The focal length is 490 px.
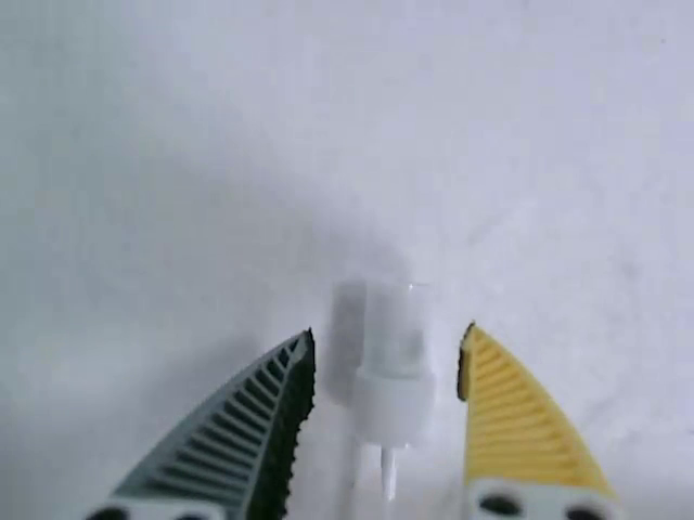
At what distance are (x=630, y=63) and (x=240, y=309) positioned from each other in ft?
0.457

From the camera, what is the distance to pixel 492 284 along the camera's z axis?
14.6 cm

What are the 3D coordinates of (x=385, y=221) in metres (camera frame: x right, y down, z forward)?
(0.011, -0.012, 0.143)

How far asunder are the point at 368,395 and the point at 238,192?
0.069m

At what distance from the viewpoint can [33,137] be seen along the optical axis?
13.3 cm

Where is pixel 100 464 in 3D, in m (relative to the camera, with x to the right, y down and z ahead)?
(-0.068, 0.056, 0.136)

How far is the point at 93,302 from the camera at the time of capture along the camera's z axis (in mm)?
135

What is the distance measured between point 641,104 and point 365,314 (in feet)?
0.349

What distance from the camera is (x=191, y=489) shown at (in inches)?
3.15

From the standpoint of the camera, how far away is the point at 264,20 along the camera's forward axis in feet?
0.457

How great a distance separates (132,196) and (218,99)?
0.036m

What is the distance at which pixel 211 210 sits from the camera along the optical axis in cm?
13.8

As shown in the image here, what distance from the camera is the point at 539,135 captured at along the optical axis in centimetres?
14.7

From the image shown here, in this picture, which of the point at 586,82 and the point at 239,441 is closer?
the point at 239,441

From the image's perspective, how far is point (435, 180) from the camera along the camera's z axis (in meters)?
0.144

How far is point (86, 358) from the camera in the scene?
135mm

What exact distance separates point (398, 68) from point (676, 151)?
0.090 meters

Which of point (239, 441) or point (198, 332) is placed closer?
point (239, 441)

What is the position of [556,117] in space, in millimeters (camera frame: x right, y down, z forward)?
(63, -44, 148)

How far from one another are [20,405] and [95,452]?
24 mm
